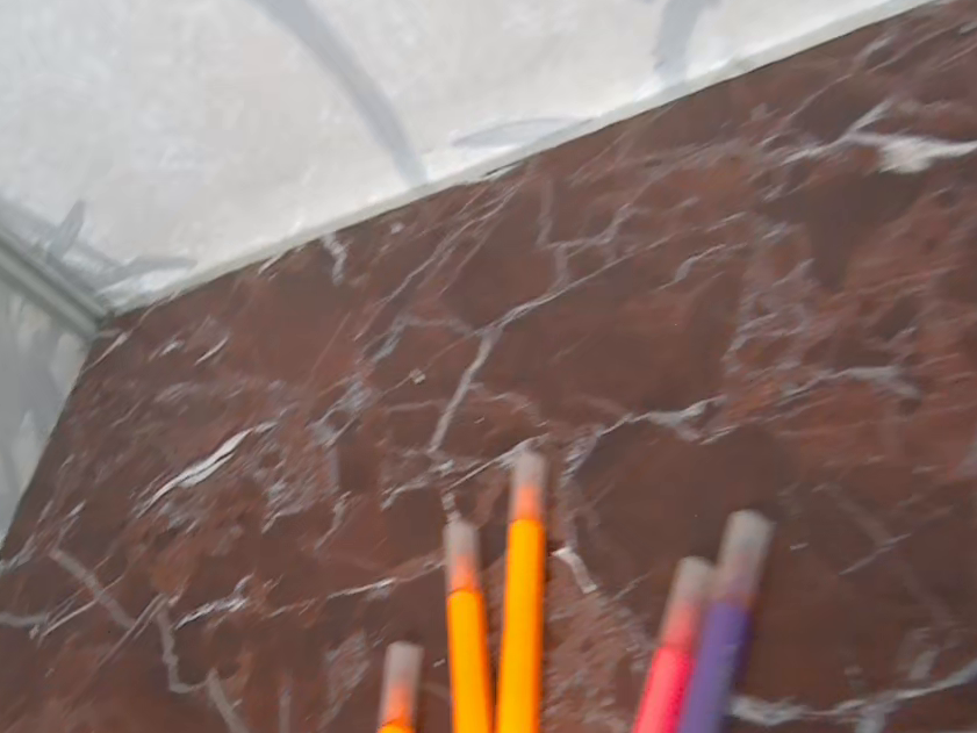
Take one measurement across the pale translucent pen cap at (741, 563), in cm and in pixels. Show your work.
Real size ≈ 3.5 cm
Endpoints: (733, 603), (752, 511)
Size in the image = √((752 - 733)² + (603 - 511)²) = 94 px
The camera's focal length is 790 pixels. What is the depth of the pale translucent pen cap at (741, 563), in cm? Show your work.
Depth = focal length × real size / size in the image = 790 × 3.5 / 94 = 29.4 cm
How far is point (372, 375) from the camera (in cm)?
50.0
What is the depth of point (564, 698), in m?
0.327
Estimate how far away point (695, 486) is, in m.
0.346
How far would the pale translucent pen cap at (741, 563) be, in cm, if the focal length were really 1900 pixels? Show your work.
Depth = focal length × real size / size in the image = 1900 × 3.5 / 94 = 70.7 cm
